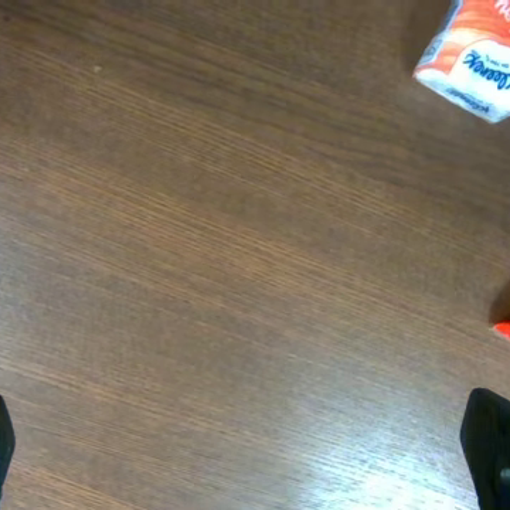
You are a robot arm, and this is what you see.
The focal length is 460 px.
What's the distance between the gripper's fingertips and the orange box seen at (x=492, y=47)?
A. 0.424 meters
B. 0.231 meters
B
